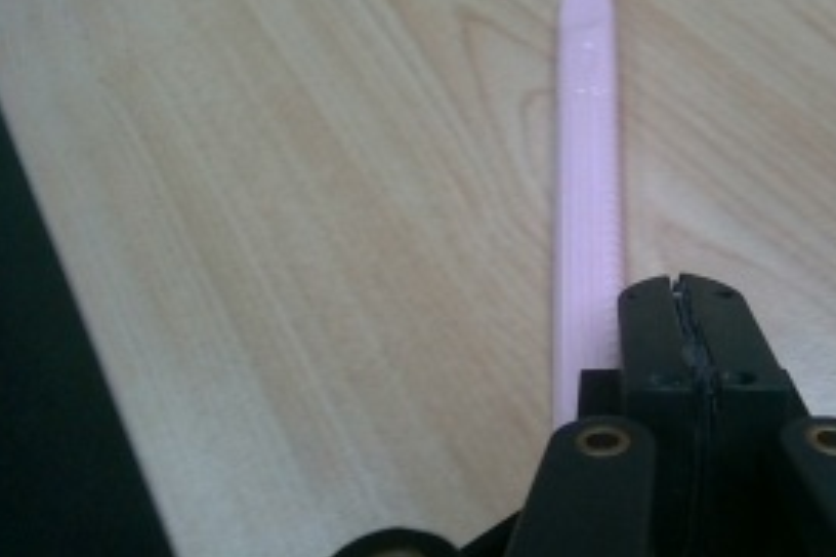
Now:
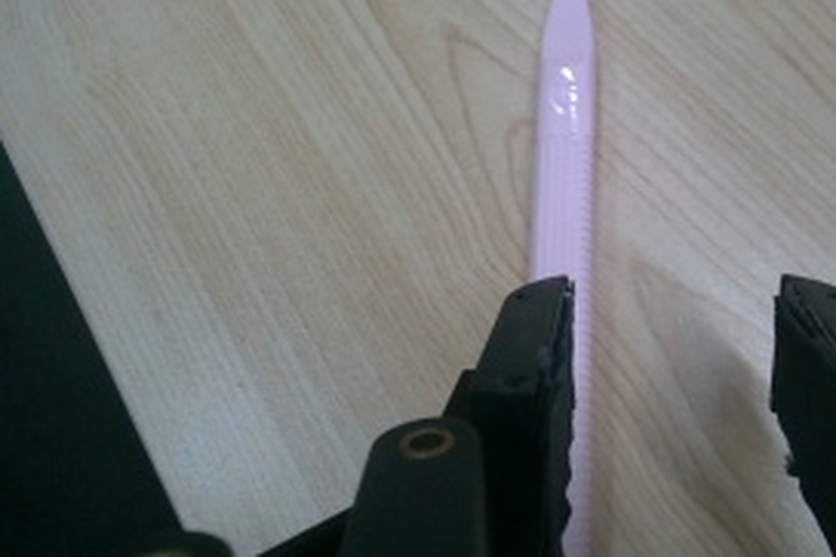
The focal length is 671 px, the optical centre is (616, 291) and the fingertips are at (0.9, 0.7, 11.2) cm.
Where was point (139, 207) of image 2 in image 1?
[142, 187]
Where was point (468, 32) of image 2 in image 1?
[483, 12]
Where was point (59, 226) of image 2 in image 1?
[58, 208]
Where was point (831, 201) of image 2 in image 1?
out of view
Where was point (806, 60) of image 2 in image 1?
[831, 24]
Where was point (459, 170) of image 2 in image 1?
[472, 141]
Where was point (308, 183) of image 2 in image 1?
[316, 158]
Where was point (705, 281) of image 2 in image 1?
[736, 239]
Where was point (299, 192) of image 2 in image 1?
[306, 167]
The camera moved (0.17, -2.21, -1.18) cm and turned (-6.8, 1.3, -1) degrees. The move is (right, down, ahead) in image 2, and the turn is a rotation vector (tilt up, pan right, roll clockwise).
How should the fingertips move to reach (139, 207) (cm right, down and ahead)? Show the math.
Match in image 1: (142, 187)
Lens distortion: small
With the camera's turn undone = (142, 187) rotated by (6.8, -1.3, 1) degrees = (108, 92)
Disparity in y = 92 - 207 = -115 px
Pixels from centre = 92 - 291 = -199 px
Depth = (focal length · move down - pixels from centre · move ahead) / disparity = (671 · (-2.21) - (-199) · (-1.18)) / (-115) = (-1482.91 - 234.82) / (-115) = -1717.73 / (-115) = 14.9 cm
Right of the camera = (x - centre x) · depth / focal length = (139 - 616) · 14.9 / 671 = -10.6 cm
Down from the camera = (y - centre y) · depth / focal length = (207 - 291) · 14.9 / 671 = -1.9 cm
Offset = (right, down, depth) - fingertips = (-10.6, -1.9, 14.9) - (0.9, 0.7, 11.2) = (-11.5, -2.6, 3.7) cm
Would the fingertips close on that exact spot? no
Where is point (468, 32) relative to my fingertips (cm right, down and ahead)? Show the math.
Match in image 1: (483, 12)
Lens distortion: small
With the camera's turn undone = (483, 12) rotated by (6.8, -1.3, 1) degrees = (465, -91)
Disparity in y = -91 - 32 = -123 px
Pixels from centre = -91 - 291 = -382 px
Depth = (focal length · move down - pixels from centre · move ahead) / disparity = (671 · (-2.21) - (-382) · (-1.18)) / (-123) = (-1482.91 - 450.76) / (-123) = -1933.67 / (-123) = 15.7 cm
Right of the camera = (x - centre x) · depth / focal length = (468 - 616) · 15.7 / 671 = -3.5 cm
Down from the camera = (y - centre y) · depth / focal length = (32 - 291) · 15.7 / 671 = -6.1 cm
Offset = (right, down, depth) - fingertips = (-3.5, -6.1, 15.7) - (0.9, 0.7, 11.2) = (-4.4, -6.8, 4.5) cm
Would the fingertips close on that exact spot? no
